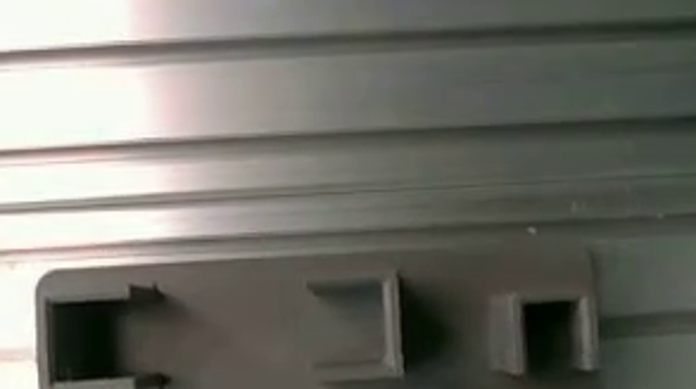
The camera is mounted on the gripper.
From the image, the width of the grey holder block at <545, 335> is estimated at 0.04 m.
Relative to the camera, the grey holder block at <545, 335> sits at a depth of 0.36 m.
